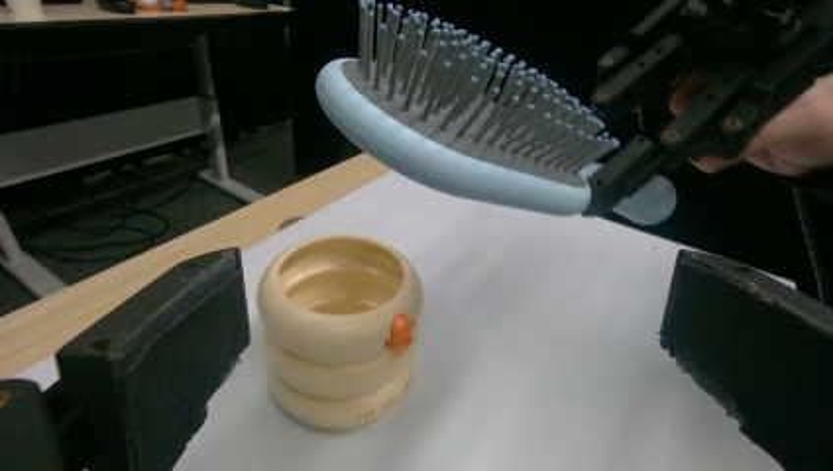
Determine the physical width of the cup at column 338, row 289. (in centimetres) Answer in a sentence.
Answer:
Side to side, the width of the cup at column 338, row 289 is about 8.6 cm.
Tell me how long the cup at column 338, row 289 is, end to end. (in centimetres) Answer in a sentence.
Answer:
End to end, the cup at column 338, row 289 spans about 12.6 cm.
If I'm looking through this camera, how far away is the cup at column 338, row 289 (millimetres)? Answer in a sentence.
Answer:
From the lens, the cup at column 338, row 289 is about 315 mm away.
